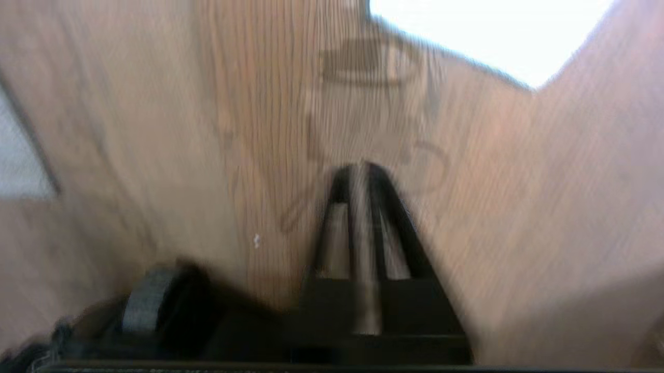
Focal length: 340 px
From where the camera is, is the point at (251, 99) the more distant one compared to the point at (183, 191)? Answer yes or no.
=> No.
distance camera the point at (508, 63)
=> Roughly 30.1 cm.
How far is the point at (467, 302) from where the picture was taken?
=> Roughly 49.6 cm.
How far is the point at (205, 202) from the point at (256, 258)?
=> Roughly 11.7 cm.
distance the point at (467, 302) and the point at (183, 191)
=> Roughly 44.5 cm.
Which is the far one, the point at (147, 154) or the point at (256, 258)?
=> The point at (256, 258).
Work out how far the point at (205, 202) is from the camera's viewpoint.
=> Roughly 47.1 cm.
The point at (147, 154) is how far from the point at (251, 99)?
=> Roughly 17.7 cm.
